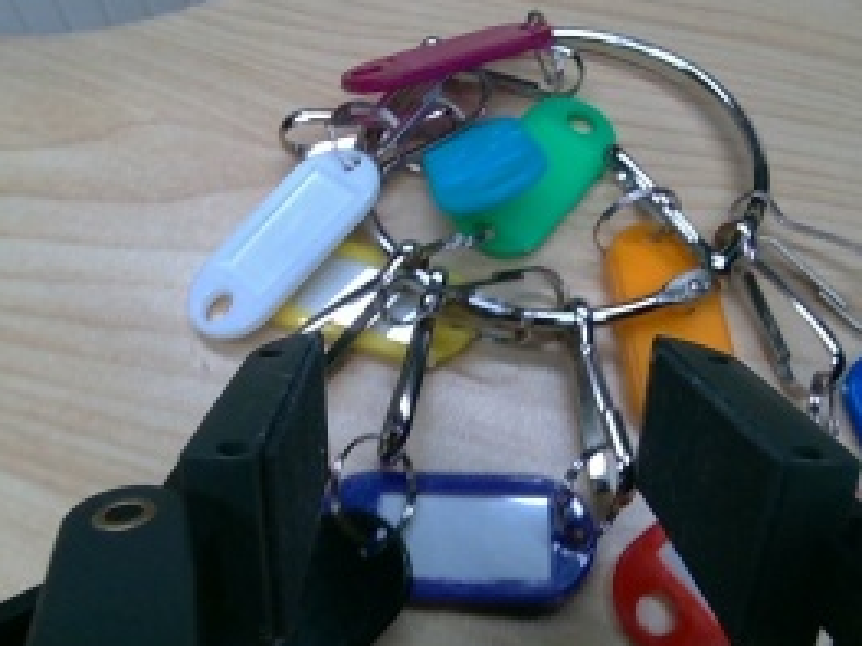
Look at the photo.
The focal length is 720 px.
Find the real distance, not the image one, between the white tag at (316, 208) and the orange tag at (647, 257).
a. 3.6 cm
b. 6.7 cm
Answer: b
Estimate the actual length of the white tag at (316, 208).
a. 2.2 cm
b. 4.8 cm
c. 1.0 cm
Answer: b
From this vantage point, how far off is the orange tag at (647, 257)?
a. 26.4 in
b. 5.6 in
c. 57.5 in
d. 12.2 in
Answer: b
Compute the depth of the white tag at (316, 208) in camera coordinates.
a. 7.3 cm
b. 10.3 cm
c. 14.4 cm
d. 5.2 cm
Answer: c
